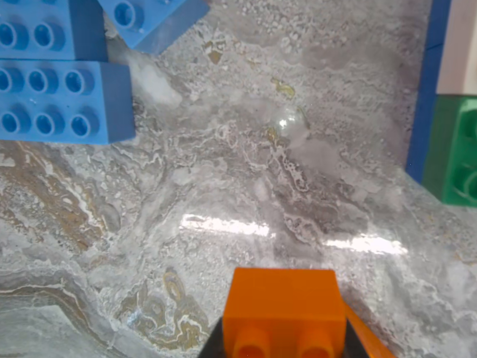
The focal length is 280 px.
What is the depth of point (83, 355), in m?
0.176
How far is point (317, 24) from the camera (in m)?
0.118
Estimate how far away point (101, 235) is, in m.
0.154
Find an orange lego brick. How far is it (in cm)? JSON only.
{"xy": [283, 314], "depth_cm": 7.0}
